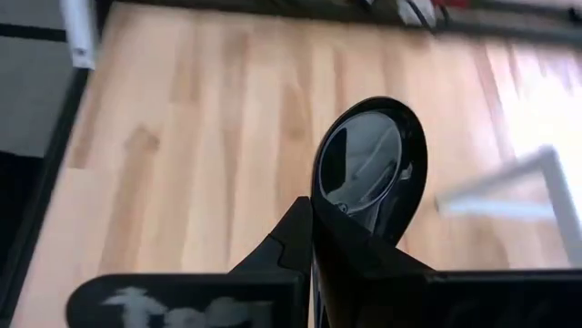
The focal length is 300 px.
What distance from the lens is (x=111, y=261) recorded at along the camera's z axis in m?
0.286

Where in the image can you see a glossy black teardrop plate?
(372, 169)

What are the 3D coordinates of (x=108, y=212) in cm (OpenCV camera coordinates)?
(-18.5, 5.2, 30.2)

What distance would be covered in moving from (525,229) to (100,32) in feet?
1.866

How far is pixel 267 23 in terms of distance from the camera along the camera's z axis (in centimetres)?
41.4

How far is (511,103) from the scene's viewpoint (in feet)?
1.334

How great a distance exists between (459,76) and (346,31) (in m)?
0.172

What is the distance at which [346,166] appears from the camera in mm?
122

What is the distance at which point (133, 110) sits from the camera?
1.132ft

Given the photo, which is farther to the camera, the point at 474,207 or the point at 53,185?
the point at 474,207

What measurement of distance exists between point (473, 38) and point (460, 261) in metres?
0.333

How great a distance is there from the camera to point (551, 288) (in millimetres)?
35

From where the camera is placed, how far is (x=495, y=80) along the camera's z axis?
1.375 ft

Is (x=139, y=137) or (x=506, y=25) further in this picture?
(x=506, y=25)

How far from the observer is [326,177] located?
11.9cm

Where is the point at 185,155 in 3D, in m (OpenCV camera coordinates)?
(-0.116, -0.007, 0.333)

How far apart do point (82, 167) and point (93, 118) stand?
2.30 inches

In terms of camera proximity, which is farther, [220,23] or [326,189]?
[220,23]
